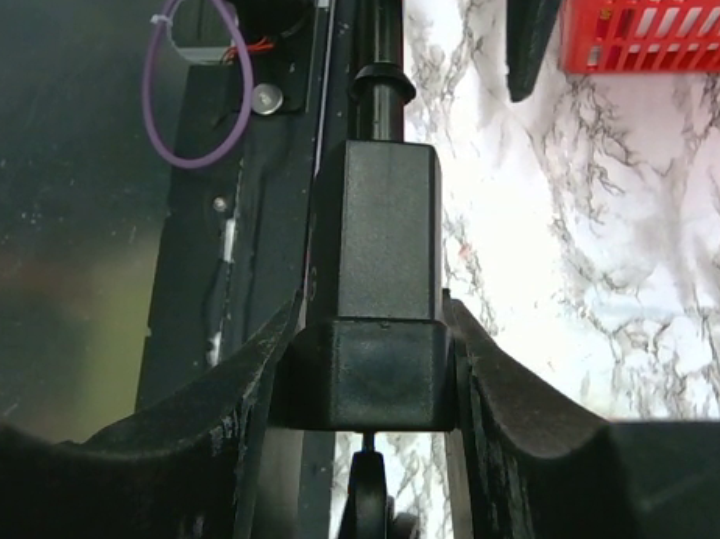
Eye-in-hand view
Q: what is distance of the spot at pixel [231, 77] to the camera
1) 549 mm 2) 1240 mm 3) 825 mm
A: 1)
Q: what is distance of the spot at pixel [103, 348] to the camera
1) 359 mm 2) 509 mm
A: 2)
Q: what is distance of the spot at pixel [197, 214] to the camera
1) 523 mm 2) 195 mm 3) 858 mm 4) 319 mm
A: 1)
